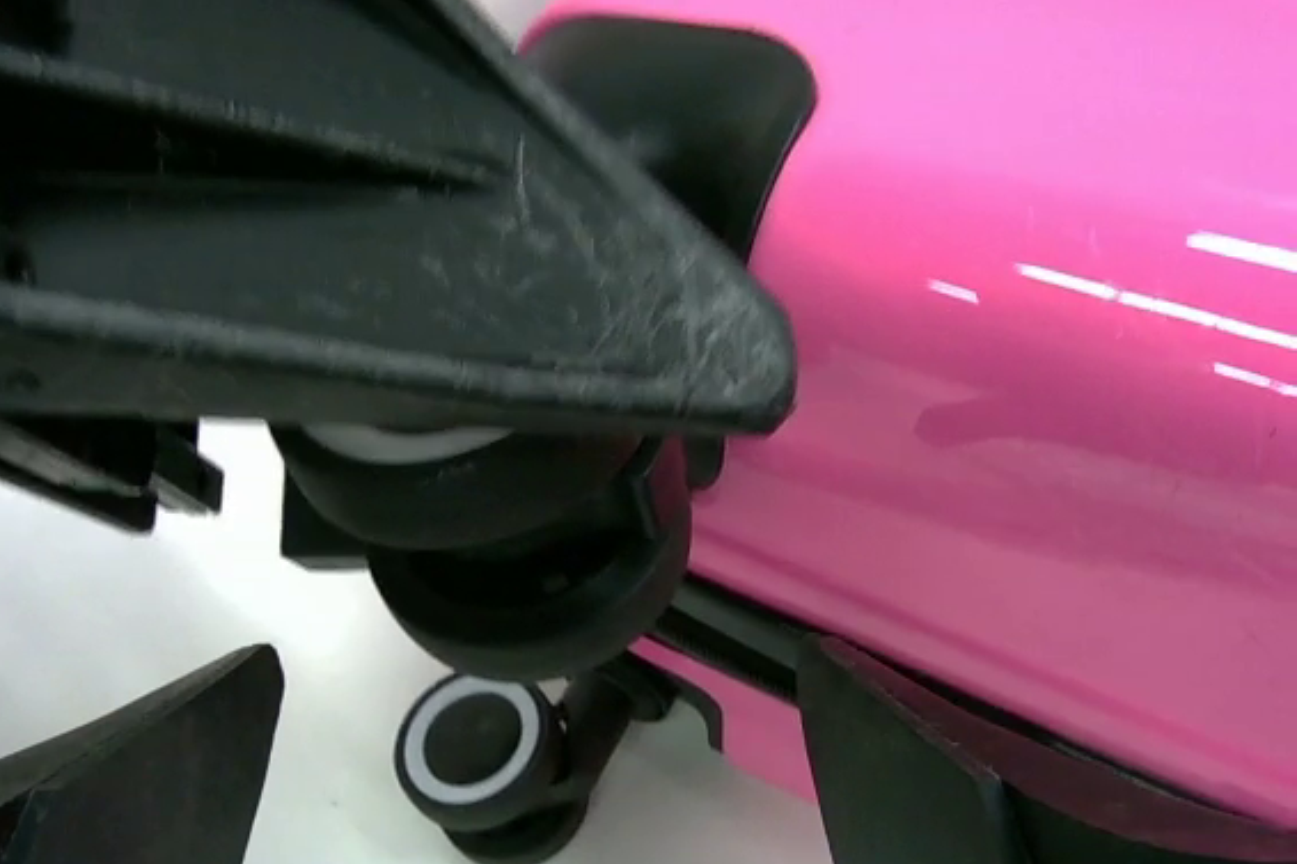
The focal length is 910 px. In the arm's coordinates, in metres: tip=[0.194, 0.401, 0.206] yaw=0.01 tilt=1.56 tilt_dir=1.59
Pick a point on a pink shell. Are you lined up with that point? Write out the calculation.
Pink shell: at (1023, 335)
Spot straight below the gripper: (536, 664)
Gap right in the image ≈ 0.078 m
Gap up in the image ≈ 0.028 m
Image right, in the arm's axes = (cos(yaw), sin(yaw)) = (cos(0.01), sin(0.01)) = (1.000, 0.010)
Image up, in the arm's axes = (-sin(yaw), cos(yaw)) = (-0.010, 1.000)
Move = gap right * image right + gap up * image up = 0.078 * (1.000, 0.010) + 0.028 * (-0.010, 1.000) = (0.078, 0.029) m
Target = tip + move = (0.194, 0.401) + (0.078, 0.029) = (0.272, 0.430) m
Length of the move = sqrt(0.078^2 + 0.029^2) = 0.083 m
Lined up (within 0.02 m)? 0.083 >= 0.02, so no
